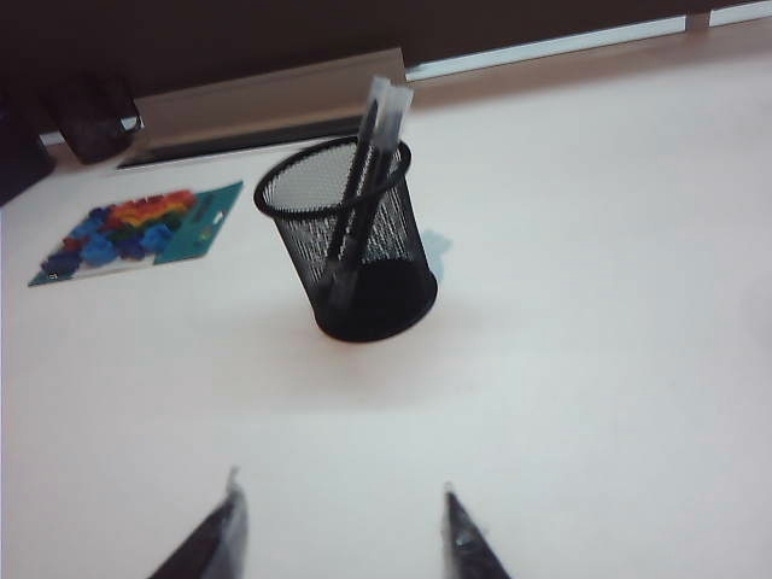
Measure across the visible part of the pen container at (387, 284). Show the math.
Actual size: about 12.7 cm
Edges: (316, 145), (408, 327)
Size in pixels = sqrt((408 - 316)^2 + (327 - 145)^2) = 204 px
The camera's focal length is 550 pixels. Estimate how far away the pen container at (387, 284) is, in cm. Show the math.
Distance from the camera = focal length * actual size / size in pixels = 550 * 12.7 / 204 = 34.2 cm
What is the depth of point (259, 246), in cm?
45.9
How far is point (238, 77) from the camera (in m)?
0.714
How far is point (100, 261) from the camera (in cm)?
49.2
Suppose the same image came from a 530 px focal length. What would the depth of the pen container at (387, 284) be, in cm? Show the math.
Distance from the camera = focal length * actual size / size in pixels = 530 * 12.7 / 204 = 33.0 cm
